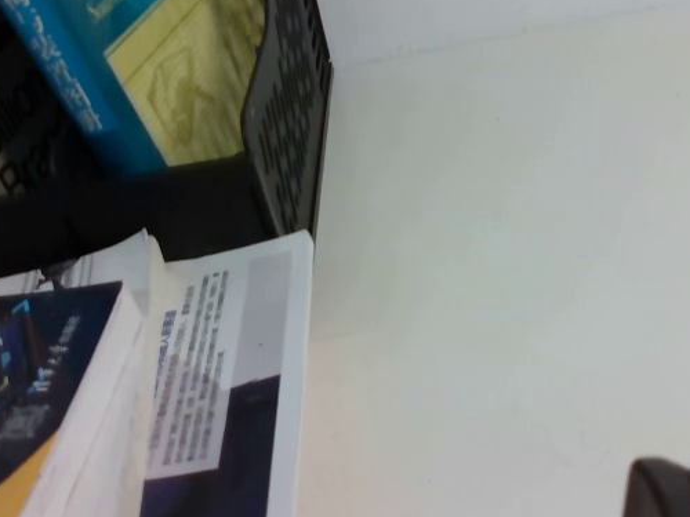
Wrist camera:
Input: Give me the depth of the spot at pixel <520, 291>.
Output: It's about 378mm away.
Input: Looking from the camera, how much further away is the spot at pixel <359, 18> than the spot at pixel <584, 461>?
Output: 287mm, approximately.
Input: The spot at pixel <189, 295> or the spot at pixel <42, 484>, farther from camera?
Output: The spot at pixel <189, 295> is further away.
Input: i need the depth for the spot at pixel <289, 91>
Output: Around 441mm.
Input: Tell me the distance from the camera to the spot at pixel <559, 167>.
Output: The depth is 448mm.
